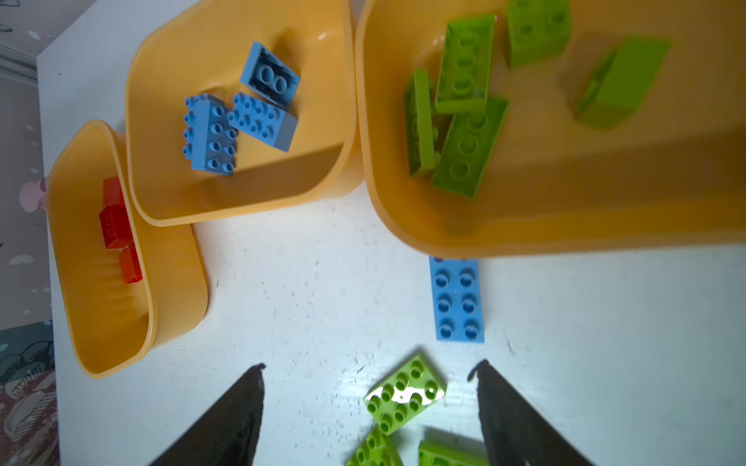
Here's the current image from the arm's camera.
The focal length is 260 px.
Operator: Once the picture is given a quarter turn to the left, is the blue lego located at (457, 296) positioned lower or higher than the lime green lego located at (625, 73)?
Robot: lower
Operator: Dragging the mouse pointer from the lime green lego located at (625, 73) to the blue lego located at (457, 296) in this image, which way would it move, right or left?
Robot: left
